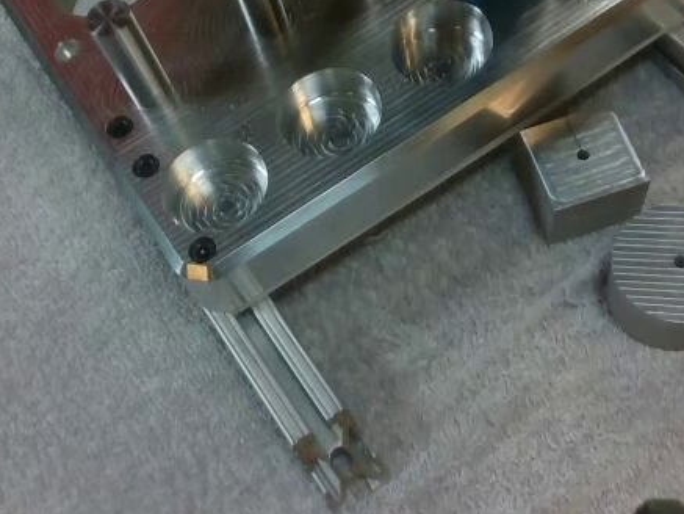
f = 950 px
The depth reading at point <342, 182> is 35cm.
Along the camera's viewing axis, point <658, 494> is 34cm out.
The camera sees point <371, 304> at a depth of 39cm.
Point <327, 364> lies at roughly 38cm from the camera.
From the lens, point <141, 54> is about 36cm away.
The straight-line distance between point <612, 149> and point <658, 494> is 13cm.
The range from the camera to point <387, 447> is 36cm.
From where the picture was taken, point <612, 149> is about 37cm away.
